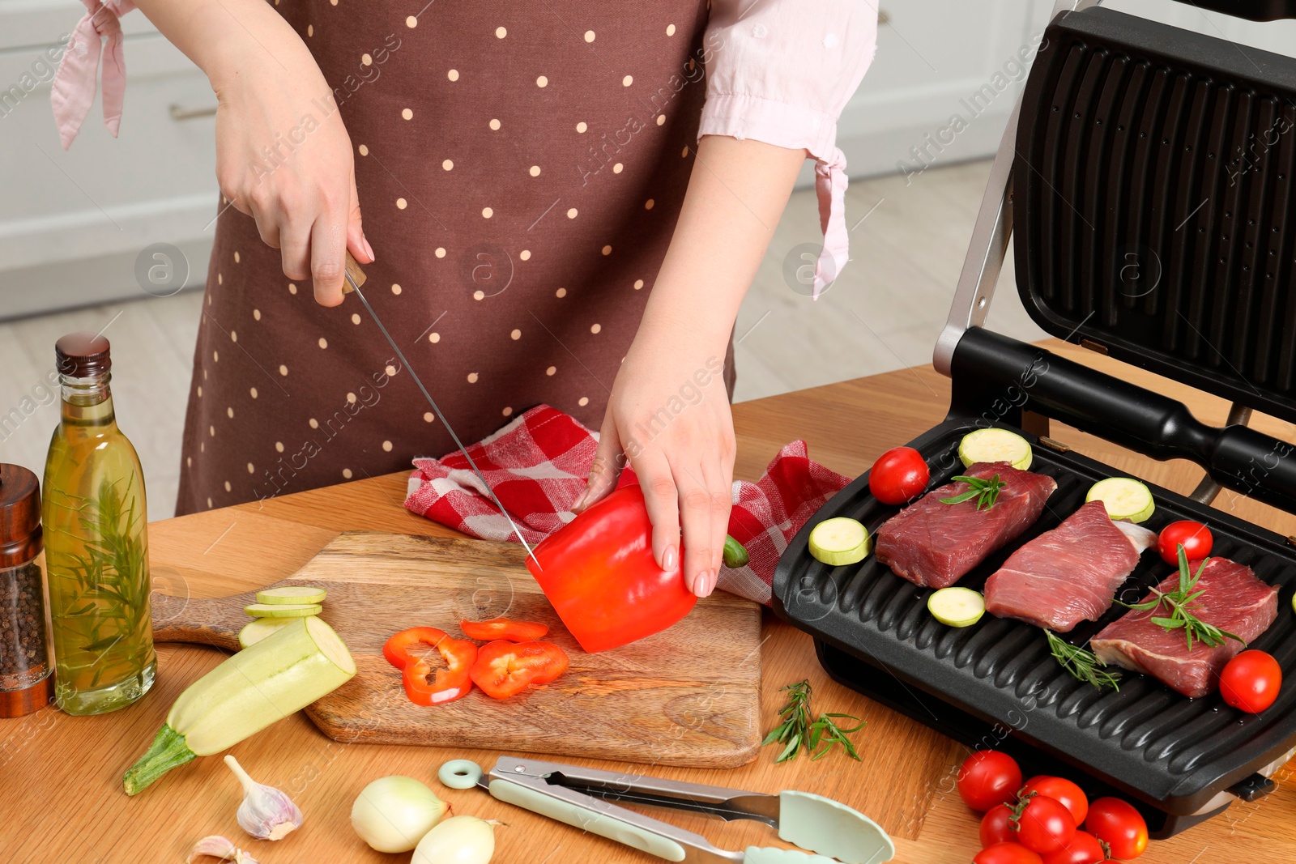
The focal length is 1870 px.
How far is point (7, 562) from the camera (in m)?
1.097
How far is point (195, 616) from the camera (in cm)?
122.6
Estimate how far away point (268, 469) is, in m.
1.490
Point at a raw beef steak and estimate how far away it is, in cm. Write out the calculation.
Position in the image: (1172, 645)
Edges: (1106, 662), (1276, 589)
Size in pixels = sqrt((1276 - 1106)^2 + (662 - 589)^2) = 185 px
Physical size ≈ 11.3 cm
Depth = focal length * physical size / size in pixels = 1870 * 11.3 / 185 = 114.2 cm
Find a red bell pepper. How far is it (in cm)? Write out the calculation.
Position in the image: (609, 576)
Edges: (577, 516), (643, 636)
Size in pixels = sqrt((643 - 577)^2 + (636 - 516)^2) = 137 px
Physical size ≈ 8.9 cm
Depth = focal length * physical size / size in pixels = 1870 * 8.9 / 137 = 121.5 cm
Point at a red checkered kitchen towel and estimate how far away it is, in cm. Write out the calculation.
Position in the image: (564, 468)
Edges: (416, 472), (813, 514)
Size in pixels = sqrt((813 - 416)^2 + (514 - 472)^2) = 399 px
Physical size ≈ 29.2 cm
Depth = focal length * physical size / size in pixels = 1870 * 29.2 / 399 = 136.9 cm
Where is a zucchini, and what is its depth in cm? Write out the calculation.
Position in the image: (246, 697)
Edges: (122, 777), (340, 637)
Size in pixels = sqrt((340 - 122)^2 + (777 - 637)^2) = 259 px
Physical size ≈ 15.7 cm
Depth = focal length * physical size / size in pixels = 1870 * 15.7 / 259 = 113.4 cm
